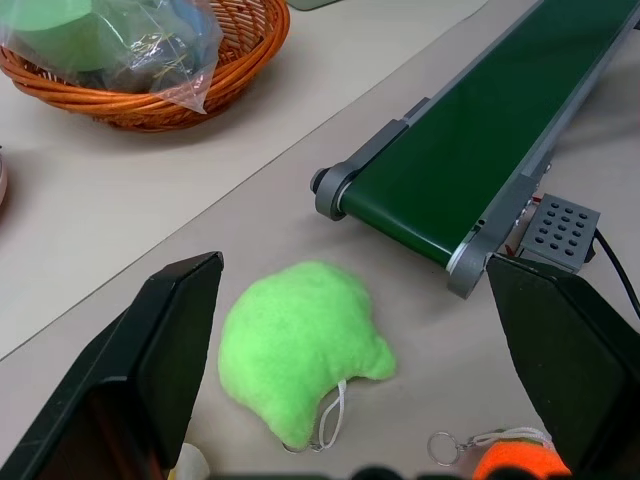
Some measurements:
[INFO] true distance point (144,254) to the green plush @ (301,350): 170mm
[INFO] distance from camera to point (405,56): 490mm
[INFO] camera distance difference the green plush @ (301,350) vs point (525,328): 122mm
